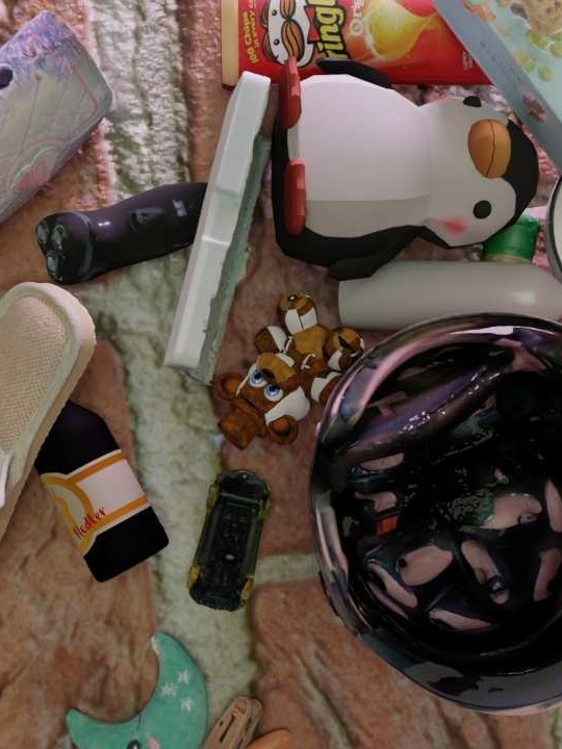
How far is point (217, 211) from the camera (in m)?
0.642
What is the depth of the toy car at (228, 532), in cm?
70.1
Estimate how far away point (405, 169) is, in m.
0.609
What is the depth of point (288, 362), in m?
0.661
